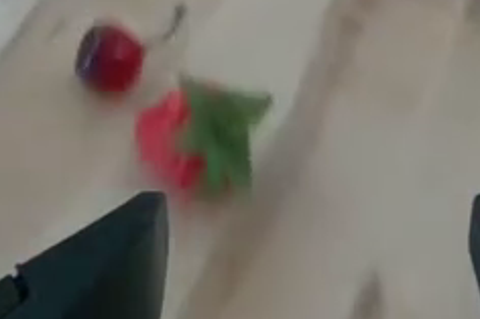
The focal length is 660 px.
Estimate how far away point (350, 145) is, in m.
0.23
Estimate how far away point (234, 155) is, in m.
0.20
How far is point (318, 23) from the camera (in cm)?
25.8
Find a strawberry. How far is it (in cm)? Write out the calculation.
Position in the image: (196, 129)
Opposite edges: (137, 125), (249, 148)
Size in the image = sqrt((249 - 137)**2 + (148 - 125)**2) = 114 px
Real size ~ 3.4 cm
Distance from the camera = focal length * real size / size in the image = 660 * 3.4 / 114 = 19.7 cm
